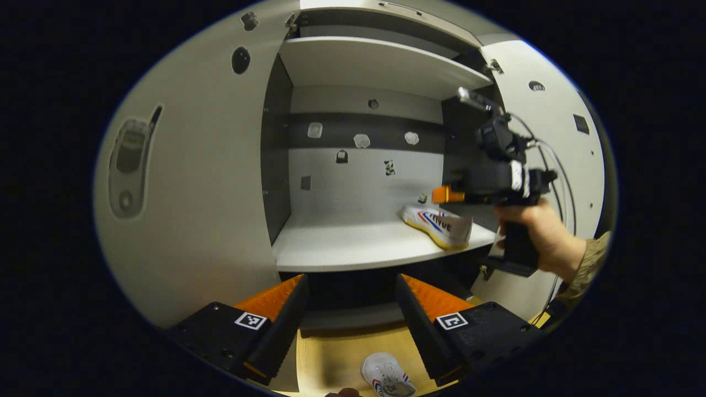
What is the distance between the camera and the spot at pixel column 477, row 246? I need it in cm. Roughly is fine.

28 cm.

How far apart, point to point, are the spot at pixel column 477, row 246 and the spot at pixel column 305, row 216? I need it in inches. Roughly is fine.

16 in.

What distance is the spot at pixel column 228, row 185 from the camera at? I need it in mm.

127 mm.

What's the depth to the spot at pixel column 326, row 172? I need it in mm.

464 mm.

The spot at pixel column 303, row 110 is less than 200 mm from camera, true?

No.

